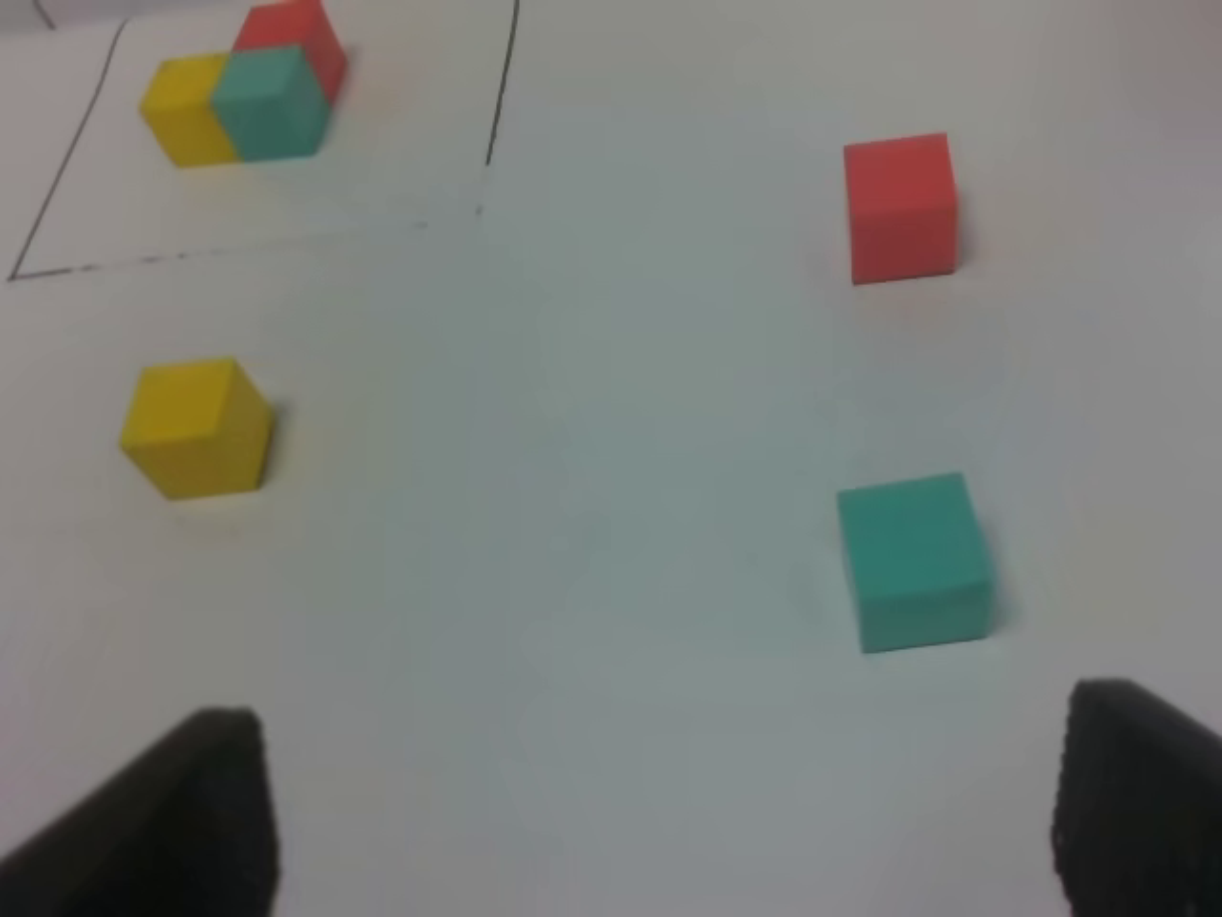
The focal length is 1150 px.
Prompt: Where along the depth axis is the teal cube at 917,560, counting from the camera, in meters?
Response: 0.360

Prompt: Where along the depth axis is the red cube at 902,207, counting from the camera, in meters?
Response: 0.446

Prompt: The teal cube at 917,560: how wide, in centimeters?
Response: 4.3

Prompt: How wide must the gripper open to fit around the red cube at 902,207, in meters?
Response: 0.041

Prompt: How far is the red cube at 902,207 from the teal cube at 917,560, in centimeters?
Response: 15.6

